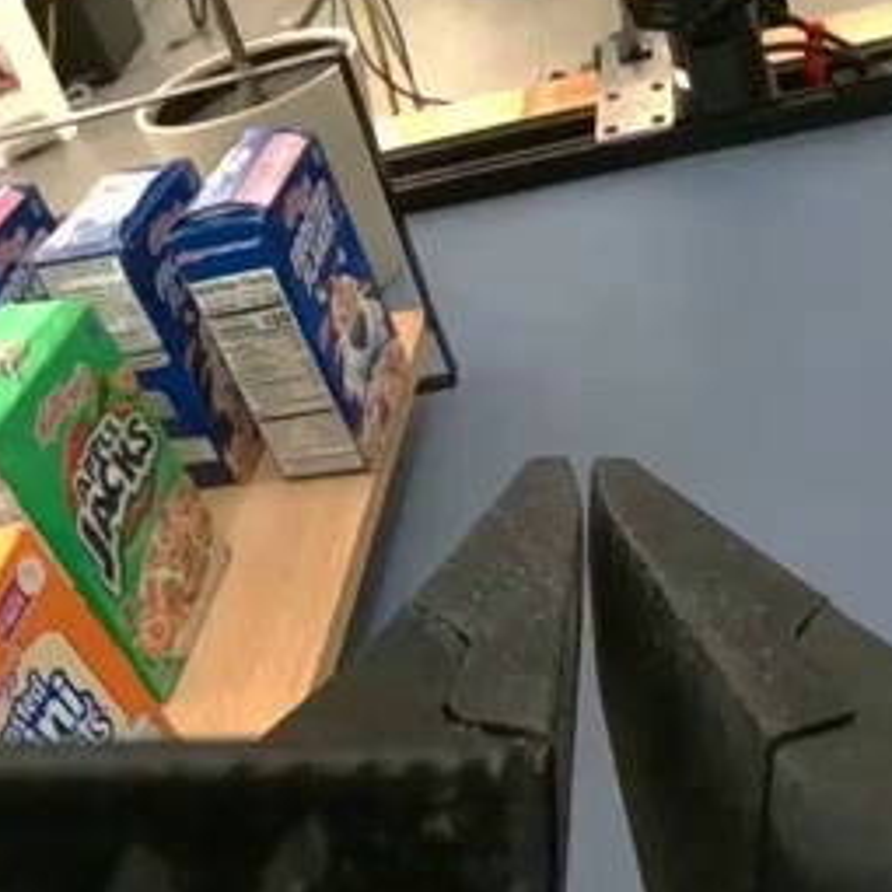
Prompt: Stitching this image onto the right end of a panorama, would the blue box @ (271, 260) sit nearer the stitch line than the far edge?
Response: yes

Prompt: If the image were flipped top to bottom before planning, on which side, right or left, would the blue box @ (271, 260) appear?
Response: left

